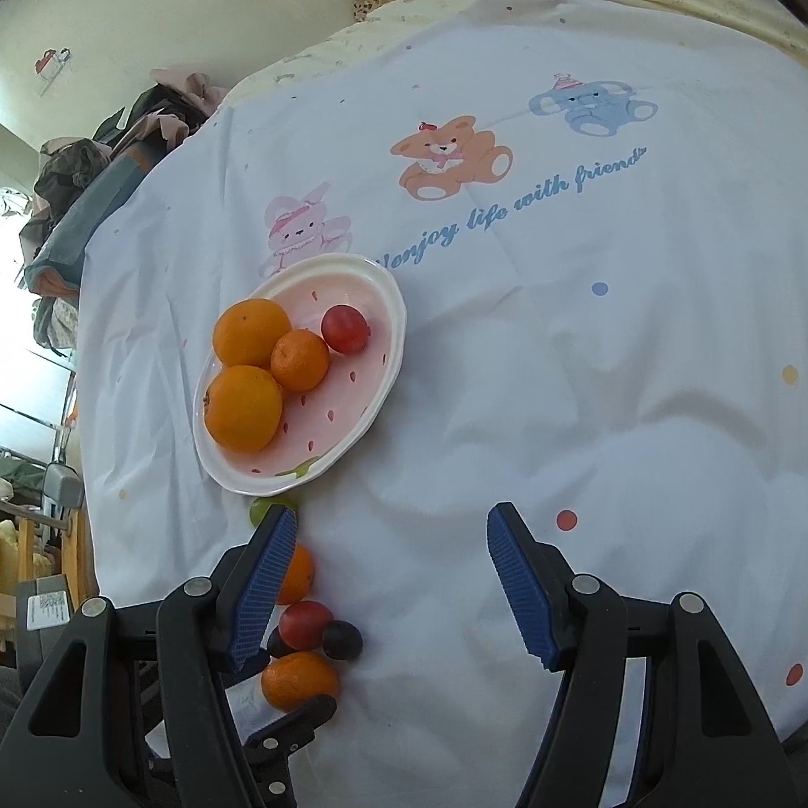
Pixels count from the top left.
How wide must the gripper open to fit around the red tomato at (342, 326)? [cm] 3.3 centimetres
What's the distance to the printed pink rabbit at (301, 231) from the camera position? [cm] 35.3 centimetres
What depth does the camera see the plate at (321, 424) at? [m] 0.264 metres
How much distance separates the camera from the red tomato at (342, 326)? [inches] 10.2 inches
